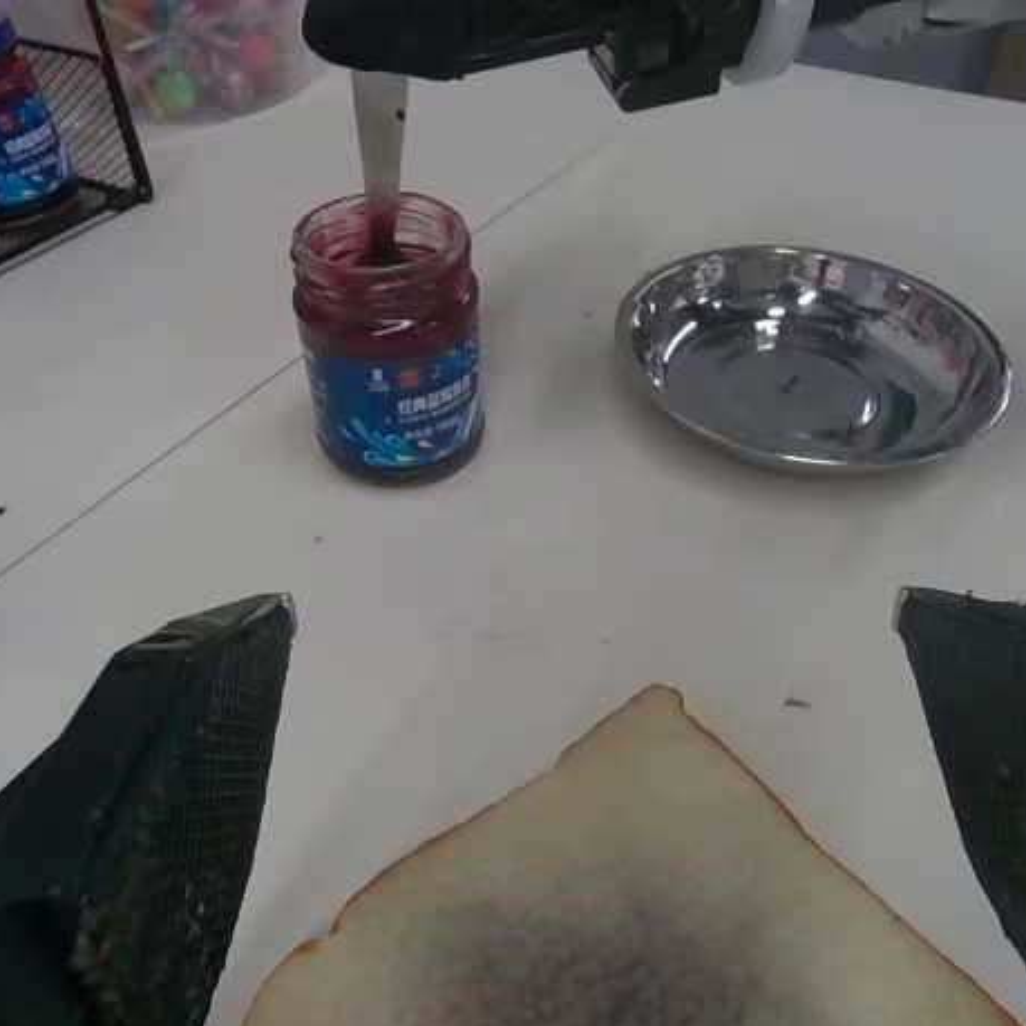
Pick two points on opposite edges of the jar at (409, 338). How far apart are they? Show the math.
Physical span ≈ 5.1 cm
Opposite edges: (302, 342), (474, 336)
Span in the image = √((474 − 302)² + (342 − 336)²) = 172 px
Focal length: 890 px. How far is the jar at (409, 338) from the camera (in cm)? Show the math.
Distance from the camera = focal length × physical span ÷ span in the image = 890 × 5.1 ÷ 172 = 26.4 cm
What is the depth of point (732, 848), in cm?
19.6
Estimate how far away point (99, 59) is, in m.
0.400
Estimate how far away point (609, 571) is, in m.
0.269
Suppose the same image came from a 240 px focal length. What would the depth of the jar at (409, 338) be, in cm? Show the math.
Distance from the camera = focal length × physical span ÷ span in the image = 240 × 5.1 ÷ 172 = 7.1 cm
